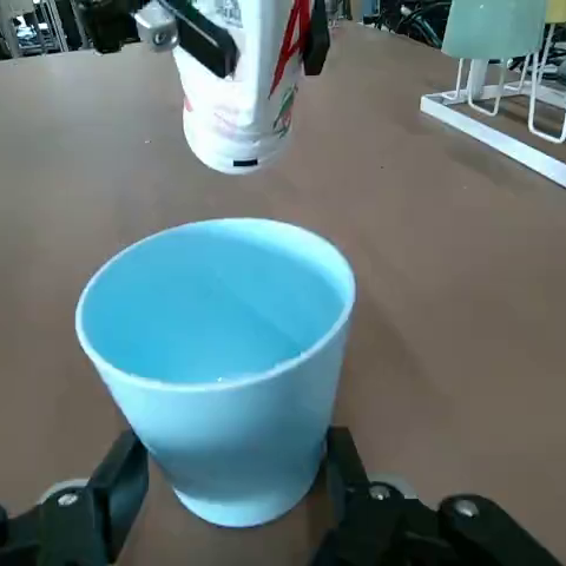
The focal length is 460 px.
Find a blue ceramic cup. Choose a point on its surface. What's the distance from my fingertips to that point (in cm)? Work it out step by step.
Where the fingertips would meet: pixel (239, 445), depth ≈ 15.6 cm
Blue ceramic cup: pixel (214, 324), depth ≈ 17.2 cm
Forward = object depth - fingertip depth = 17.2 - 15.6 = 1.6 cm
Right of the fingertips ≈ -1.0 cm
Down from the fingertips ≈ -4.0 cm
Straight-line distance = √(forward² + right² + down²) = √(1.6² + (-1.0)² + (-4.0)²) = 4.4 cm
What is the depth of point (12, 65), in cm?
93.0
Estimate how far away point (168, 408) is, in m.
0.107
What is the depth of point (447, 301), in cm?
24.2
